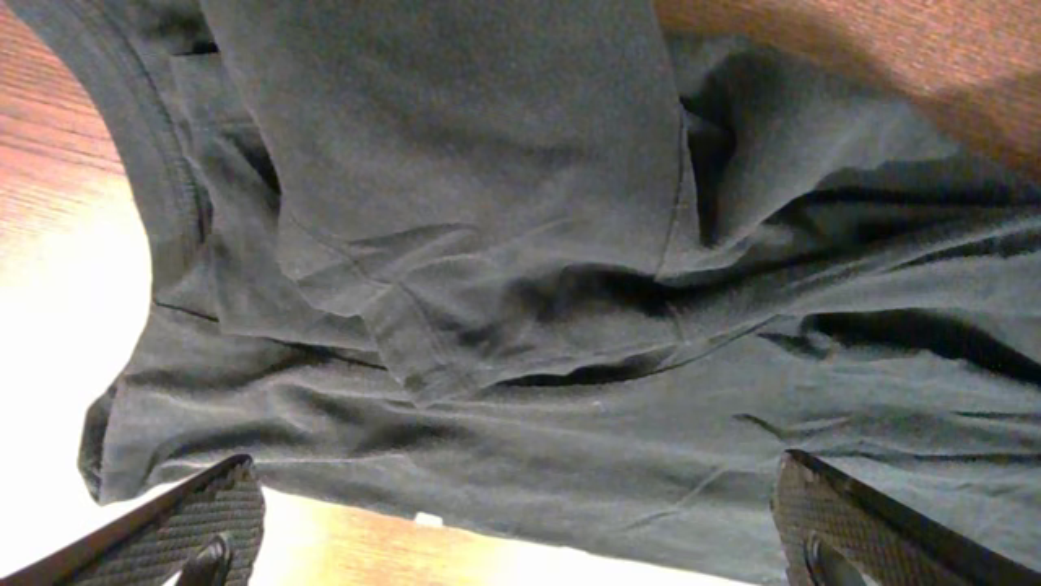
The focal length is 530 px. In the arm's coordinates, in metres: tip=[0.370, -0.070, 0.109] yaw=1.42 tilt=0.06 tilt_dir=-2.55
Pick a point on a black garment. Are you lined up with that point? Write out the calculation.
Black garment: at (576, 259)
Going straight down, the gripper lands at: (531, 280)
Offset right in the picture ~ 0.014 m
Offset up in the picture ~ 0.012 m
Picture right, in the arm's axes = (cos(yaw), sin(yaw)) = (cos(1.42), sin(1.42)) = (0.150, 0.989)
Picture up, in the arm's axes = (-sin(yaw), cos(yaw)) = (-0.989, 0.150)
Move = offset right * picture right + offset up * picture up = 0.014 * (0.150, 0.989) + 0.012 * (-0.989, 0.150) = (-0.010, 0.016) m
New position = tip + move = (0.370, -0.070) + (-0.010, 0.016) = (0.360, -0.054) m
Length of the move = sqrt((-0.010)**2 + 0.016**2) = 0.019 m
Lined up (within 0.02 m)? 0.019 < 0.02, so yes
